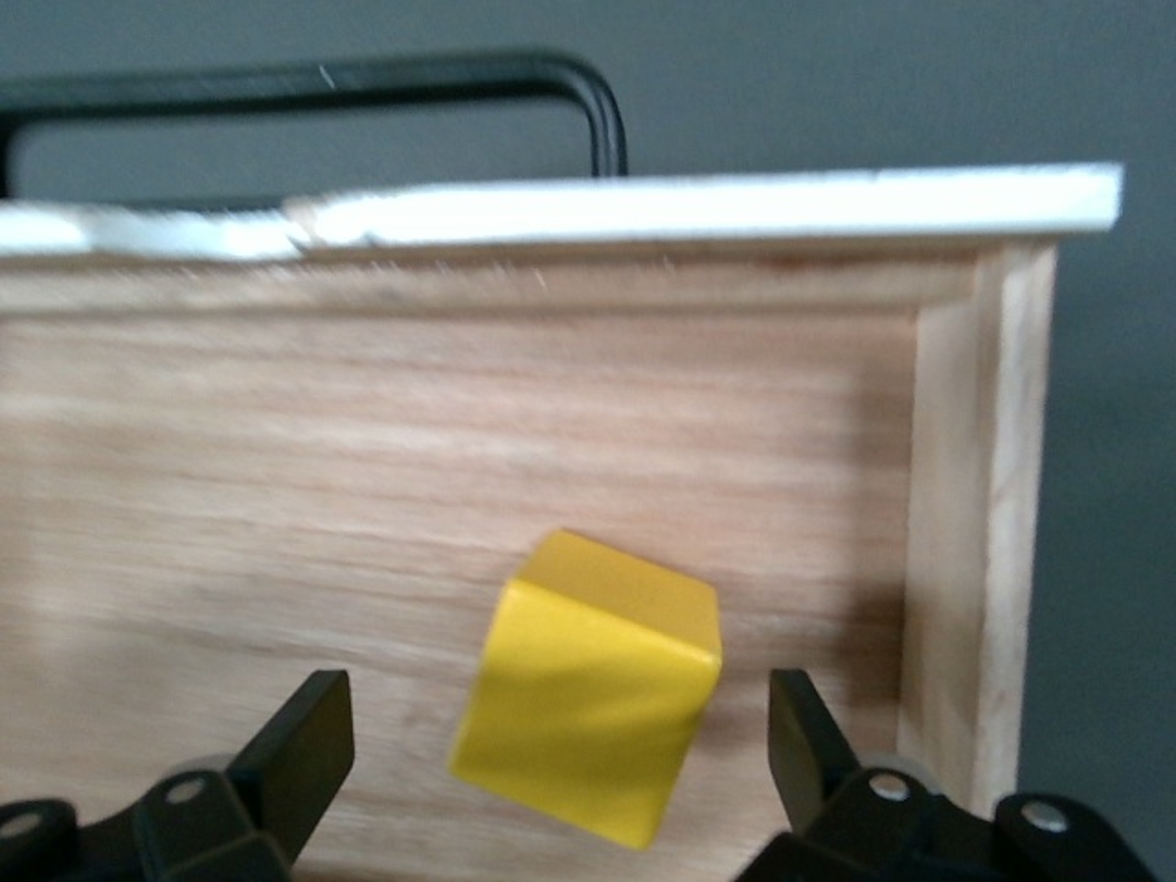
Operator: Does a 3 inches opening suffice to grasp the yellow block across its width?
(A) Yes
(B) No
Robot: A
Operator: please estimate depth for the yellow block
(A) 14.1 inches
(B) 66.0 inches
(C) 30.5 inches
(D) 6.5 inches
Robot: D
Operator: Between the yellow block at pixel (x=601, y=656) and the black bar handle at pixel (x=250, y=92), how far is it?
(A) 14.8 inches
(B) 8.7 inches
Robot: B
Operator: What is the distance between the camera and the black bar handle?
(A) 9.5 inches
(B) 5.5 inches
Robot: A
